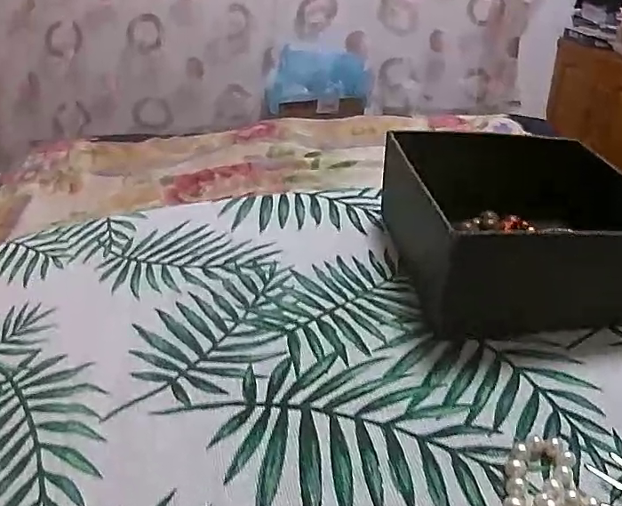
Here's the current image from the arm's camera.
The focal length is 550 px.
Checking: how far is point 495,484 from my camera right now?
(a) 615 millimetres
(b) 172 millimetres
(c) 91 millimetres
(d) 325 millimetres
b
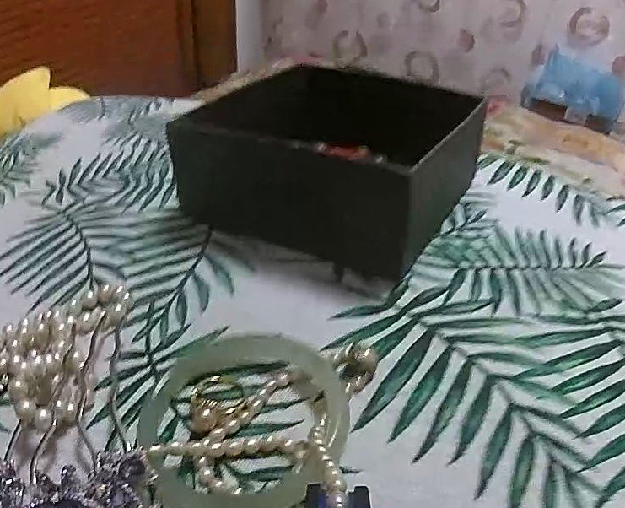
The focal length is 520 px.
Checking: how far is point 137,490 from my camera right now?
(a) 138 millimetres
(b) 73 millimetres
a
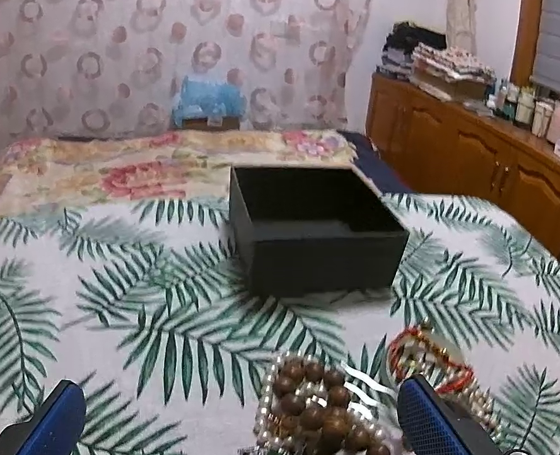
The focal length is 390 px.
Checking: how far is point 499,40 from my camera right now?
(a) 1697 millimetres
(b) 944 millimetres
a
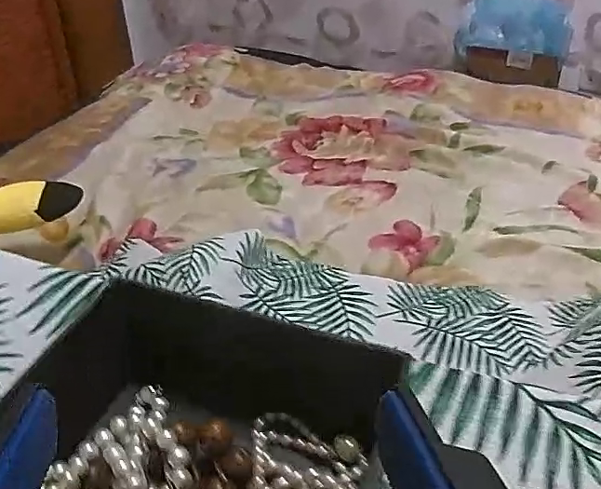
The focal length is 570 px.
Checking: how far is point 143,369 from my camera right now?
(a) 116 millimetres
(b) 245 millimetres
b
